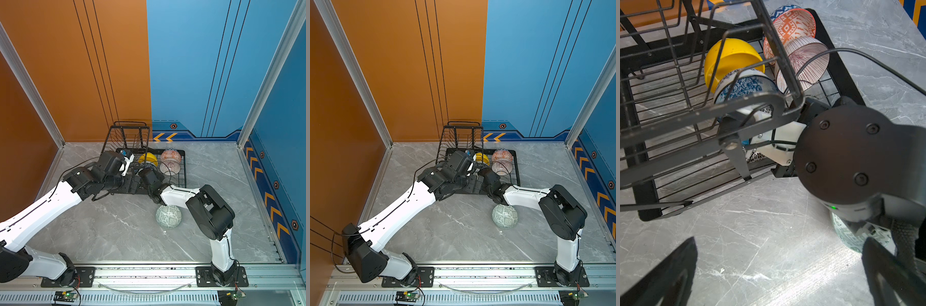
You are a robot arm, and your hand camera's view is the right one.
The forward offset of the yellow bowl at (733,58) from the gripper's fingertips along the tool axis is 246 mm.
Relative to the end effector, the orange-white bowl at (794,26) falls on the right.
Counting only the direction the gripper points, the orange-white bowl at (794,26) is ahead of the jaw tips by 337 mm.
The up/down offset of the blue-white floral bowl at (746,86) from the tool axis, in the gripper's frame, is 52 mm up.
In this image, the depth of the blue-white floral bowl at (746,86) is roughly 256 mm.
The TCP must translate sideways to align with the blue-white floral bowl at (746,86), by 49 mm to the left.
